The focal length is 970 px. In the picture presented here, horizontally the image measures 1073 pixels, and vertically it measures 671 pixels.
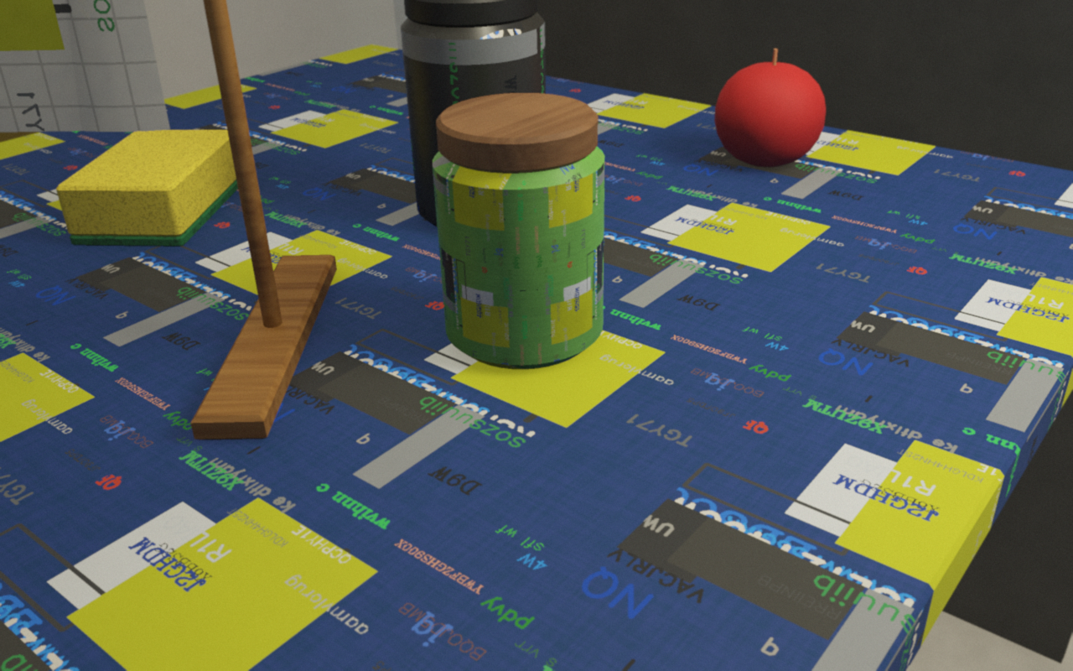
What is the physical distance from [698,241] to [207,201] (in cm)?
30.4

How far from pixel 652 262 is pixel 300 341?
199mm

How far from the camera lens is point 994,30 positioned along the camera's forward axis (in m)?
0.91

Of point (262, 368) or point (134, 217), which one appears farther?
point (134, 217)

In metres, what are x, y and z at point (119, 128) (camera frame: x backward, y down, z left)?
(-0.401, -0.085, 0.172)

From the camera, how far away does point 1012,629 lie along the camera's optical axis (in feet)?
3.80

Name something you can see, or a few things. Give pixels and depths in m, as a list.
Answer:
- jar (520, 227): 0.404 m

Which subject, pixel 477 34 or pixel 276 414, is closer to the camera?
pixel 276 414

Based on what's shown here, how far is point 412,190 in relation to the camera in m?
0.65

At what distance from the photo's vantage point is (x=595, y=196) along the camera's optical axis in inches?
16.46

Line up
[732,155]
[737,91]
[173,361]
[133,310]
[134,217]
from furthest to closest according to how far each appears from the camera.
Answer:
[732,155], [737,91], [134,217], [133,310], [173,361]

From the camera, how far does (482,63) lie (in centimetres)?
52.6

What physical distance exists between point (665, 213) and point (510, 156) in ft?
0.75

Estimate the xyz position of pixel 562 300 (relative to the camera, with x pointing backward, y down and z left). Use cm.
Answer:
(-42.6, -1.5, -1.1)

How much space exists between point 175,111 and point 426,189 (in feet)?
1.18

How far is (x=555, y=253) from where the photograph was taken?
1.358 feet

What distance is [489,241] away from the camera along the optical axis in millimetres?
410

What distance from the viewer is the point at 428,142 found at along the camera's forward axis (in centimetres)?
55.7
